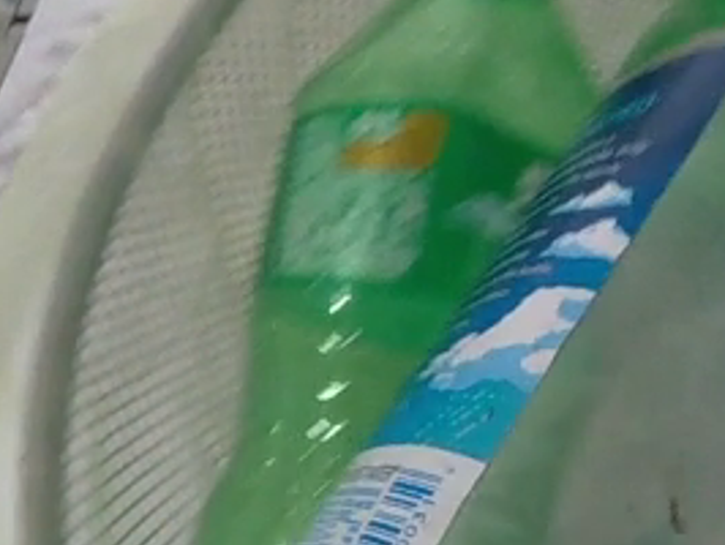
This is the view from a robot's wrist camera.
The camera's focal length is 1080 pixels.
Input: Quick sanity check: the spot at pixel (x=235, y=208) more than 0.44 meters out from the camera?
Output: No.
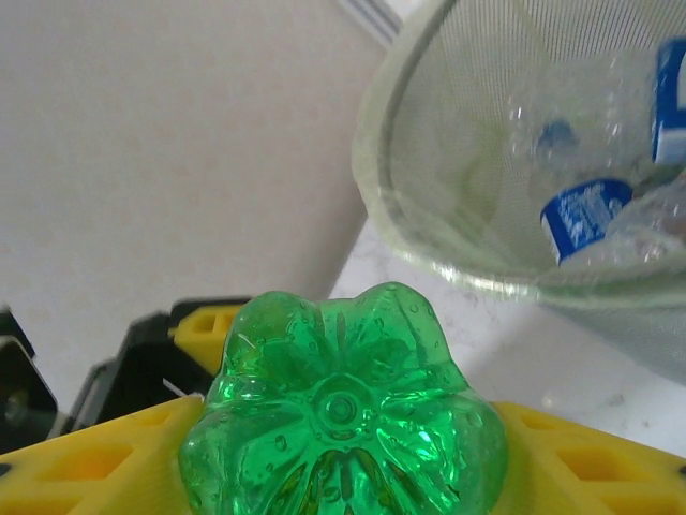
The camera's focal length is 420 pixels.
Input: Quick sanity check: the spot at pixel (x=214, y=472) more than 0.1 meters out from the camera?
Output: No.
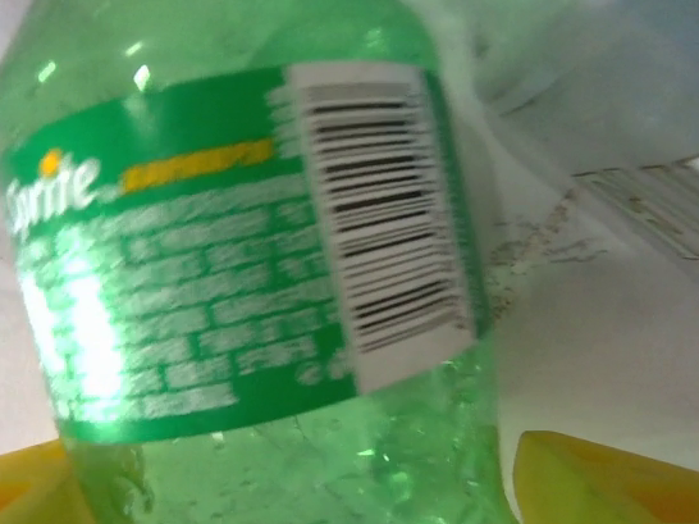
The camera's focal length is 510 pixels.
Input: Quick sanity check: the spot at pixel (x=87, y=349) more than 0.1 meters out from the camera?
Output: No.
